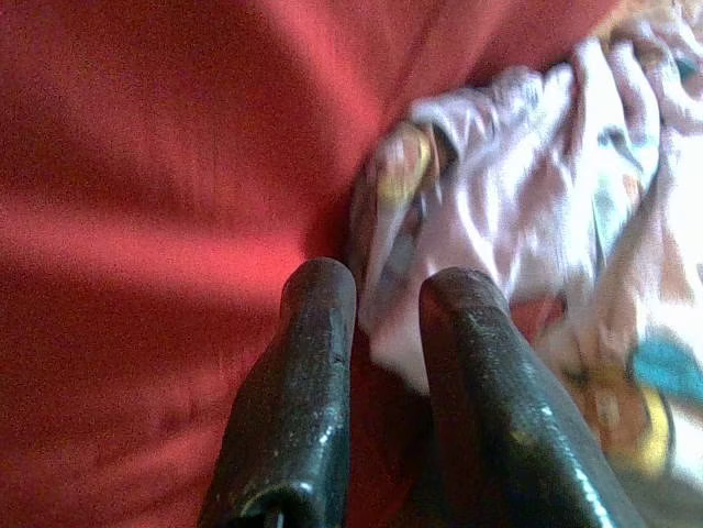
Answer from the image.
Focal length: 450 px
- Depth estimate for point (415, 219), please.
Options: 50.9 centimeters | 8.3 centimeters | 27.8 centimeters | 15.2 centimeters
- 27.8 centimeters
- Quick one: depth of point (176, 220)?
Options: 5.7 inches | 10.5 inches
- 5.7 inches
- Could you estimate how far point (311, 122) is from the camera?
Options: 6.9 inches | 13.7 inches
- 6.9 inches
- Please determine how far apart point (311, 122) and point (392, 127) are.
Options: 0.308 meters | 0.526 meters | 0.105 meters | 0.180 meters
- 0.105 meters
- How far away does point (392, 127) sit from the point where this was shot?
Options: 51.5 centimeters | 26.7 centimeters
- 26.7 centimeters
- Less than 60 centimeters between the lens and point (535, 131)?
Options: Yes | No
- Yes
